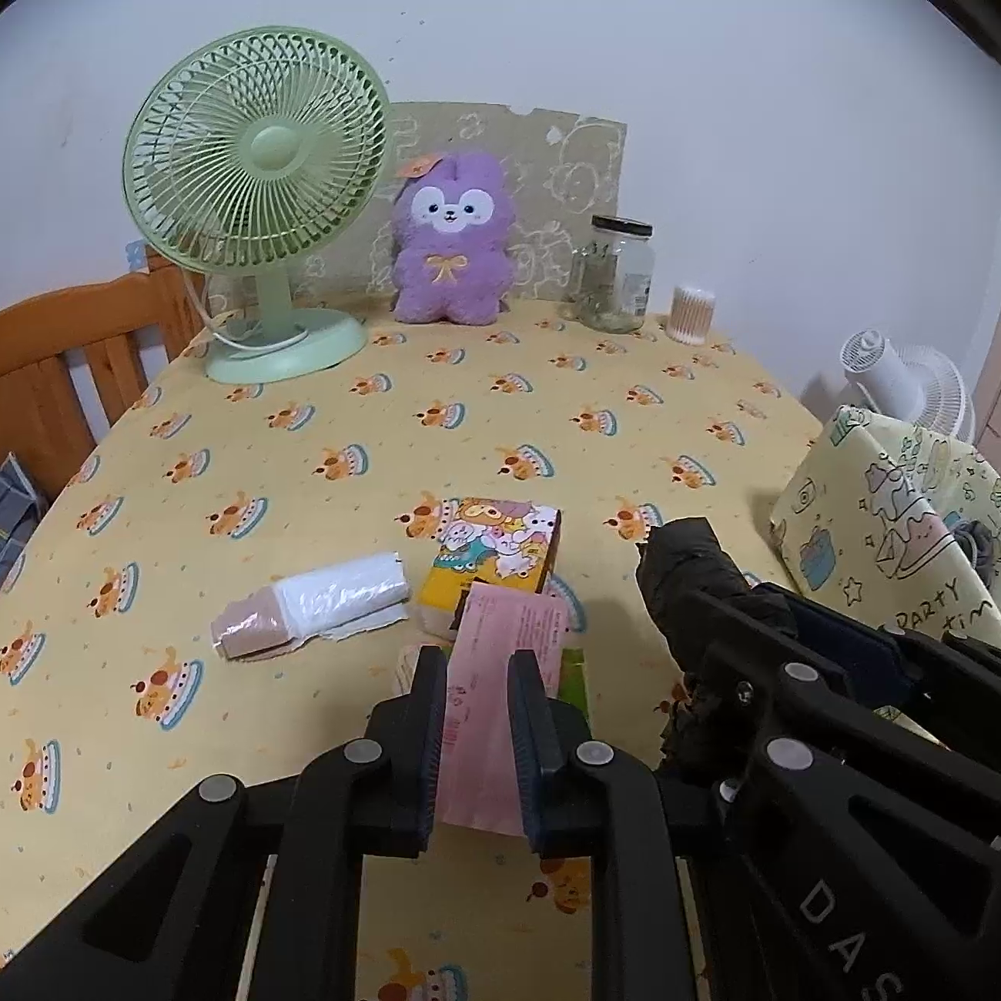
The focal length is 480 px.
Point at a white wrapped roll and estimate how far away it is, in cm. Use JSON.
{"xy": [319, 605], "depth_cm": 19.7}
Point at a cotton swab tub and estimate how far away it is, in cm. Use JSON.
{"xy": [691, 313], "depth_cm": 49.4}
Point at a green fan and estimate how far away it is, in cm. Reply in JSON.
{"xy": [257, 178], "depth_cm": 23.5}
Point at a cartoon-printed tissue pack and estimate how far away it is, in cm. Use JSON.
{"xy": [497, 551], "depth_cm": 21.2}
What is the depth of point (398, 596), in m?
0.205
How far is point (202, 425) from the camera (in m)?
0.334
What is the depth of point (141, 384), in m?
0.577
